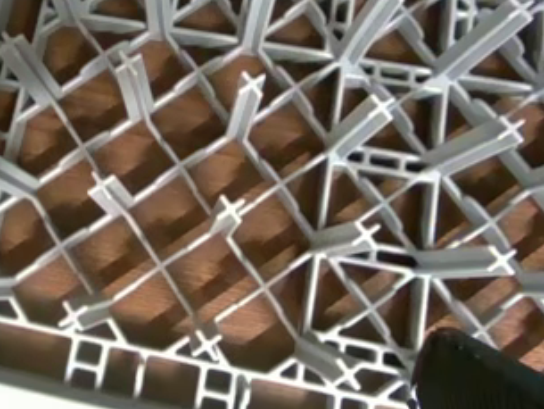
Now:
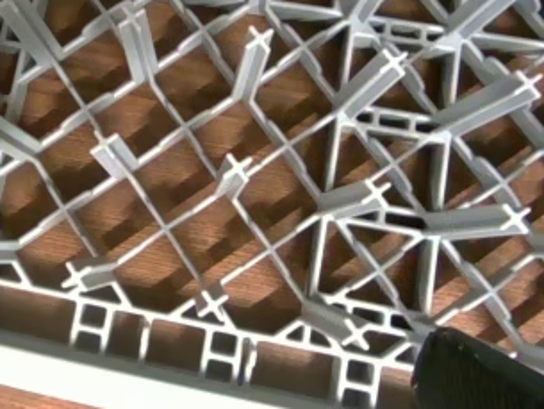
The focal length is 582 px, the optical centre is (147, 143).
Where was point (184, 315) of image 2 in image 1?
[179, 352]
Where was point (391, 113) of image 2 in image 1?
[381, 153]
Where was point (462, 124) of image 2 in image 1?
[451, 164]
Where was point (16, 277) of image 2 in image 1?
[13, 314]
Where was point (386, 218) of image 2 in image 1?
[377, 256]
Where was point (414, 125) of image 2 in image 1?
[404, 165]
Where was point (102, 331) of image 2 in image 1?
[97, 368]
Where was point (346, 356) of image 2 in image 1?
[340, 394]
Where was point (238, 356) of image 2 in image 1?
[232, 393]
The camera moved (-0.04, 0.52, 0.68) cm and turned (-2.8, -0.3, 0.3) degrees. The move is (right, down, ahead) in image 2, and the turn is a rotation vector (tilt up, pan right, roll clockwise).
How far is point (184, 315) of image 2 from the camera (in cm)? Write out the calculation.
In image 1: (179, 352)
Lens distortion: small
Without the rotation = (179, 352) rotated by (2.8, 0.3, -0.3) degrees = (183, 320)
Disparity in y = 320 - 315 = 5 px, too small to triangulate
Depth by eye ≈ 30.5 cm
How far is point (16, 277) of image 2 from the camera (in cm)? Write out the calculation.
In image 1: (13, 314)
Lens distortion: small
Without the rotation = (13, 314) rotated by (2.8, 0.3, -0.3) degrees = (19, 284)
Disparity in y = 284 - 277 = 7 px, too small to triangulate
Depth by eye ≈ 31.4 cm
